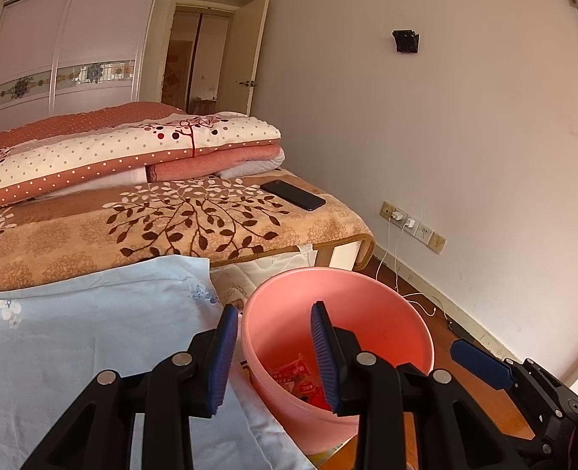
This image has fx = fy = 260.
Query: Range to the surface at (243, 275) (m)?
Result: 0.487 m
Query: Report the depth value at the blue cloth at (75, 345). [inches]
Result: 7.6 in
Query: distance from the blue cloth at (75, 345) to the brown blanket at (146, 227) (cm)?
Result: 24.3 cm
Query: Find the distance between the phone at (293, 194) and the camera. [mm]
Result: 614 mm
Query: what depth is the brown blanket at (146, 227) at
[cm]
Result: 39.5 cm
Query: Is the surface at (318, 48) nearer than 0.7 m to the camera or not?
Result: nope
